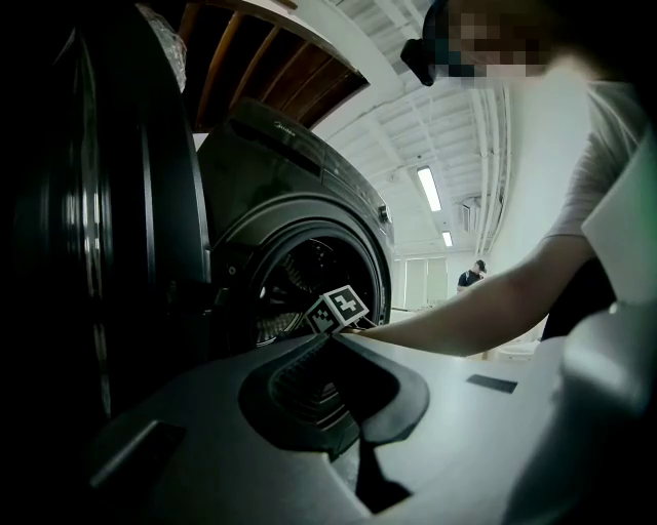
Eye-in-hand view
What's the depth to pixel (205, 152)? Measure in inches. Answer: About 5.9 inches.
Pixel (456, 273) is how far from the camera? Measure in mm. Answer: About 4464 millimetres.
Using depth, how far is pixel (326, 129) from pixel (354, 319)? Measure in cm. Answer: About 210.5 centimetres.
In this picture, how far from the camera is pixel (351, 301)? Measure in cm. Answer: About 27.3 centimetres.
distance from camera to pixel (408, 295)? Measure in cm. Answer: About 555.4 centimetres.
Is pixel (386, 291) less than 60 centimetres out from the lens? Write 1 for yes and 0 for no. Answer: 1
